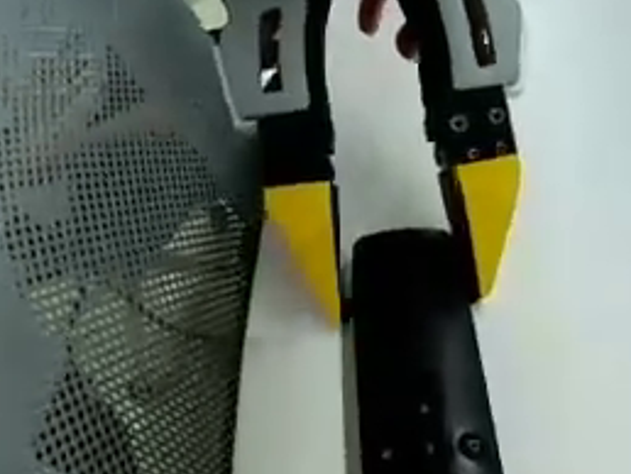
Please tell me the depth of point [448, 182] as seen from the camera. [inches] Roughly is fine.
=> approximately 6 inches
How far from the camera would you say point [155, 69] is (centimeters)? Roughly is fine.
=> approximately 23 centimeters
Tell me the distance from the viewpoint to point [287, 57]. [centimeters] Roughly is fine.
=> approximately 15 centimeters
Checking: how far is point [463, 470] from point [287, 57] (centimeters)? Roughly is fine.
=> approximately 13 centimeters
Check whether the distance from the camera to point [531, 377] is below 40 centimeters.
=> yes
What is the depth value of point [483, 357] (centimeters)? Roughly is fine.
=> approximately 15 centimeters
